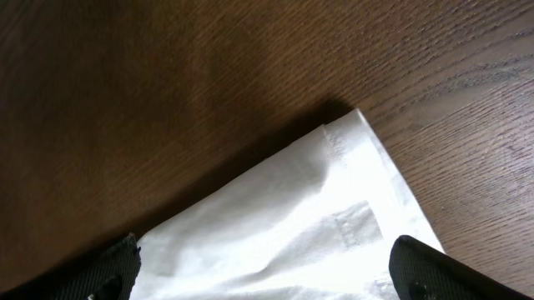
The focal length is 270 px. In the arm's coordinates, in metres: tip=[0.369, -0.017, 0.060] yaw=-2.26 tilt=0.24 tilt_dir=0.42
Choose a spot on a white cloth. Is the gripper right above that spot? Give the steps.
White cloth: pixel (288, 237)
Where the gripper would land: (285, 185)
Error right in the image ≈ 0.002 m
Error up in the image ≈ -0.034 m
Image right, in the arm's axes = (cos(yaw), sin(yaw)) = (cos(-2.26), sin(-2.26)) = (-0.636, -0.772)
Image up, in the arm's axes = (-sin(yaw), cos(yaw)) = (0.772, -0.636)
Move = error right × image right + error up × image up = 0.002 × (-0.636, -0.772) + (-0.034) × (0.772, -0.636) = (-0.028, 0.020) m
Goal = tip + move = (0.369, -0.017) + (-0.028, 0.020) = (0.341, 0.003) m
Length of the move = √((-0.028)² + 0.020²) = 0.034 m
Lined up (within 0.02 m)? 0.034 ≥ 0.02, so no
